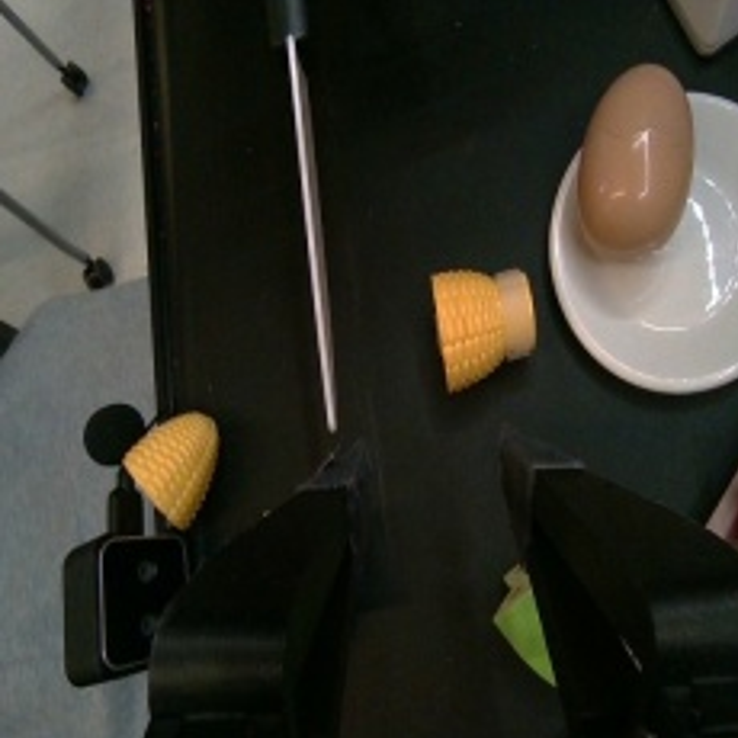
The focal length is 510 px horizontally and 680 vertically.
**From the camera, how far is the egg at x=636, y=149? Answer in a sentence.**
From where the picture was taken, the egg at x=636, y=149 is about 19cm away.

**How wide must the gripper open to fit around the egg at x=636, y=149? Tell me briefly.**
The width across the egg at x=636, y=149 works out to 4cm.

